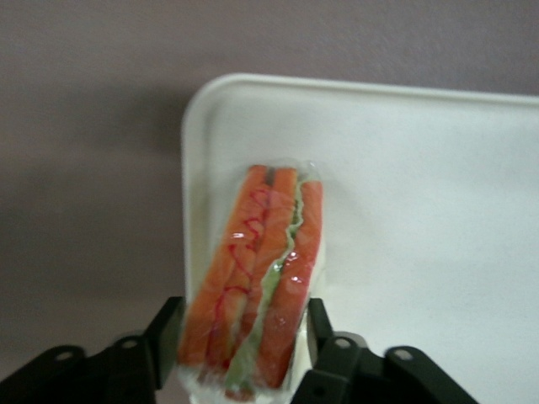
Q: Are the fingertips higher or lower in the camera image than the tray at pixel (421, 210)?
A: Lower.
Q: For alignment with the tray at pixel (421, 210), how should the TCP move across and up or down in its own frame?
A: 0.105 m to the right; 0.043 m up.
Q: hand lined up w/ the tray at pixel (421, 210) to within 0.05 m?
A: Nope.
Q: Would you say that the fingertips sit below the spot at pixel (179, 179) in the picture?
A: Yep.
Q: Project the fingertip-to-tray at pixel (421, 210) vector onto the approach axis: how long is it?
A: 0.044 m.
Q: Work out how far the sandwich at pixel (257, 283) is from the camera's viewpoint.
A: 0.127 m.
